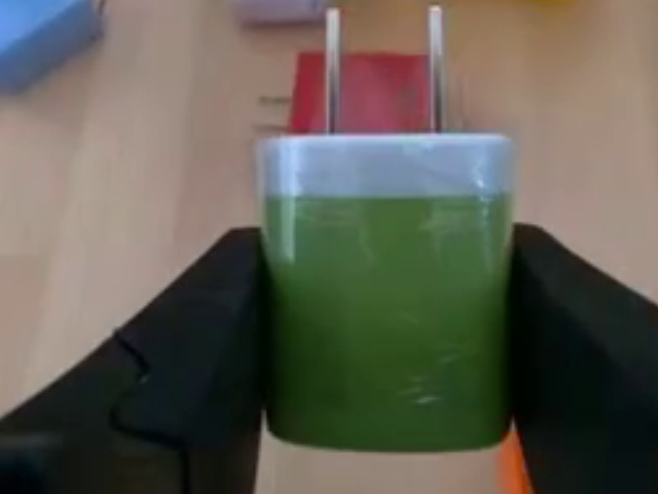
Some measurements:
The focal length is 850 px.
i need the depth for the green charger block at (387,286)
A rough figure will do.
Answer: 9 cm
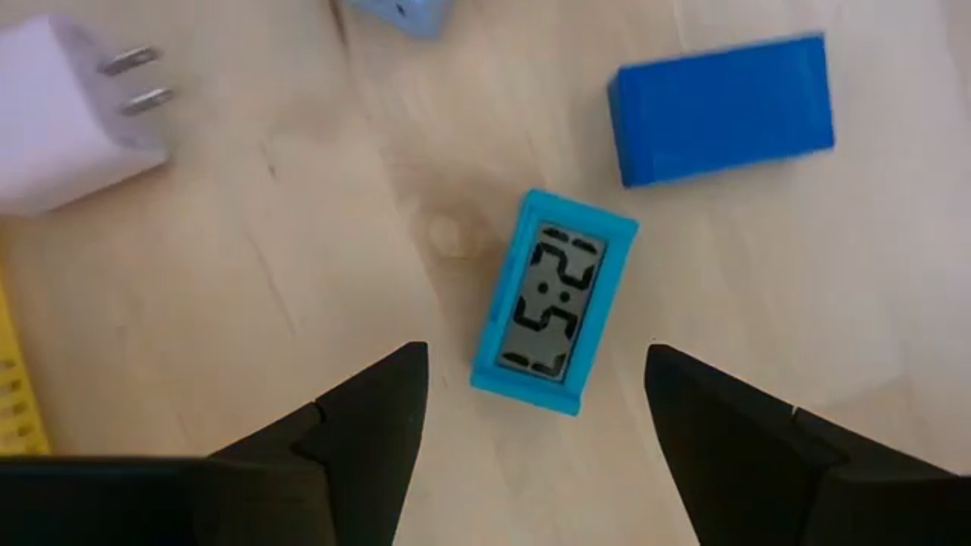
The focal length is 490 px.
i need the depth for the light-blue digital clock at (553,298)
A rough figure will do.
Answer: 15 cm
